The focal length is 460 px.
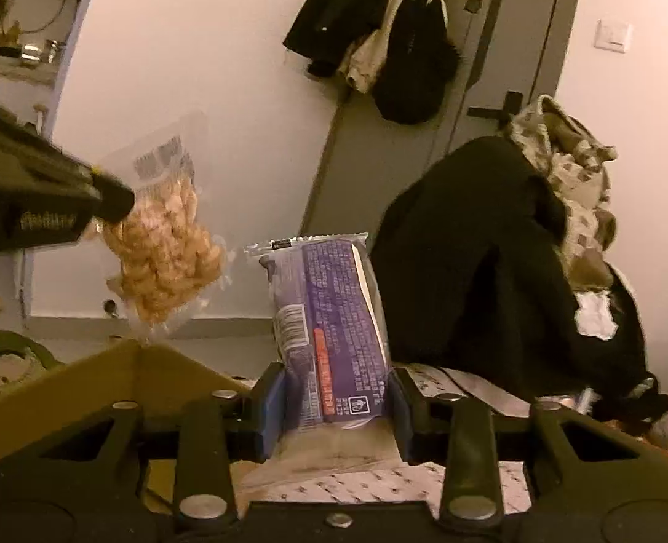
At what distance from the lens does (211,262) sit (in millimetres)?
230

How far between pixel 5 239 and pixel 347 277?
0.121 meters

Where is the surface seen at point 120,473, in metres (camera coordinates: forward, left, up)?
(0.064, 0.035, -0.033)

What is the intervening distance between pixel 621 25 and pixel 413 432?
3.923ft

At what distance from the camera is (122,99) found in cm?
113.1

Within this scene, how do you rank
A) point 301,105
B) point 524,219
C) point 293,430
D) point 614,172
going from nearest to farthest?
point 293,430 < point 524,219 < point 614,172 < point 301,105

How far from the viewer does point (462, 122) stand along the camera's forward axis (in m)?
1.199

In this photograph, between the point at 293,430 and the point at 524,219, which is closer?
the point at 293,430

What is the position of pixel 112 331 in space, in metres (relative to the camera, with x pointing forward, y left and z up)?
(1.333, 0.702, -0.191)

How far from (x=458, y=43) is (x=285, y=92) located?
1.919ft

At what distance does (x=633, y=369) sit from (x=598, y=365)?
0.075 meters

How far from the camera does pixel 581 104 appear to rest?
0.941m

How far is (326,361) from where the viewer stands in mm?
142

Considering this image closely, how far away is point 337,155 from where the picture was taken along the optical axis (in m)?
1.583

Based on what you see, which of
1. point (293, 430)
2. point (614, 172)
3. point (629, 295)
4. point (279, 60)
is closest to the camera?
point (293, 430)

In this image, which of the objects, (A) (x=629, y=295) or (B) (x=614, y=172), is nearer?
(A) (x=629, y=295)

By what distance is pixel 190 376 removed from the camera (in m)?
0.371

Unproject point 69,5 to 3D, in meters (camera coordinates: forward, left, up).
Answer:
(2.115, 1.623, 1.614)

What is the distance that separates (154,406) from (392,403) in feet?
1.094

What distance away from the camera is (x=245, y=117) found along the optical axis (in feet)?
4.563

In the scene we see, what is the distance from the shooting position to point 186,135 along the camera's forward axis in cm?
20.2

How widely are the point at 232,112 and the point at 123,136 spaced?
357 millimetres

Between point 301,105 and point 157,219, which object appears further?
point 301,105
